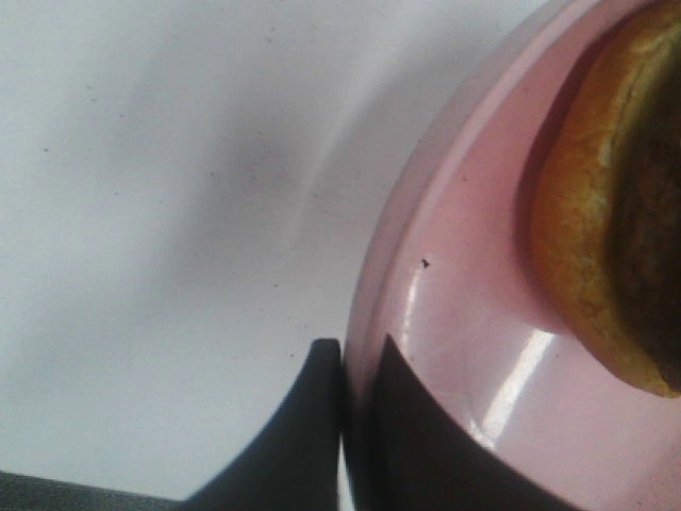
<question>For this image, is point (x=60, y=234) less than 300 mm away from the camera? Yes or no?</question>
<answer>Yes</answer>
<question>In this picture, how far from the camera is point (x=104, y=43)? Tell me briefly.</question>
<answer>Depth: 152 mm.</answer>
<question>Need depth of point (x=223, y=405) from the camera. Answer in a sentence.</question>
<answer>It's about 196 mm away.</answer>
<question>What depth does the camera see point (x=318, y=455) at? Tell me briefly.</question>
<answer>About 72 mm.</answer>
<question>What depth does the camera see point (x=25, y=188) at? Tell me briefly.</question>
<answer>Somewhere near 151 mm.</answer>
